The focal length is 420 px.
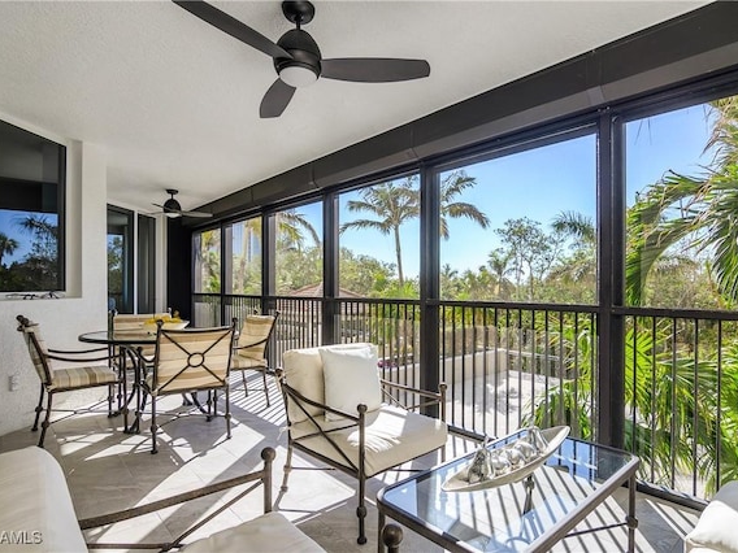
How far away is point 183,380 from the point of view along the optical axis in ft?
10.6

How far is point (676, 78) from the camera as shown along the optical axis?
2.24 m

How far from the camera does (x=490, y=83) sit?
2.90m

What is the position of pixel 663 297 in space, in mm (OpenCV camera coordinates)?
(1733, 127, 2502)

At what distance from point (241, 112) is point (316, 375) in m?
2.23

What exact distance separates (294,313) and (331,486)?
10.1 ft

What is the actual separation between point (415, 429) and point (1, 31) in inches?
125

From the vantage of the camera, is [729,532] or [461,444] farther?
[461,444]

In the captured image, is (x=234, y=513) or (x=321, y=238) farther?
(x=321, y=238)

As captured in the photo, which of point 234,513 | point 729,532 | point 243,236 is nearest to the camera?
point 729,532

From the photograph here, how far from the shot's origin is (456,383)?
372 centimetres

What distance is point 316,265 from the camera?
5170 millimetres

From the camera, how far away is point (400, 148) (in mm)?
3603

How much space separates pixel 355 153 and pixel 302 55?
6.67 feet

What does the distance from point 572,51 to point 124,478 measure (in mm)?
3748

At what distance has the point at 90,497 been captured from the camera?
236cm

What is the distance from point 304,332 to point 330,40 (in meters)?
3.59

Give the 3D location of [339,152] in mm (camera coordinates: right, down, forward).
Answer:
(-297, -1254, 4284)

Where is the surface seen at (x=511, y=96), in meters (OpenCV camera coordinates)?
(0.96, -1.21, 2.86)

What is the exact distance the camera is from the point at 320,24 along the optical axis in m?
2.26

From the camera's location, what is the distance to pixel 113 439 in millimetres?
3257

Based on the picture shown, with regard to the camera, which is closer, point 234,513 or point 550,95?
point 234,513

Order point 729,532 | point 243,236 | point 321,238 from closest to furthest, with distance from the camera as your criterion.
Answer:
point 729,532 → point 321,238 → point 243,236
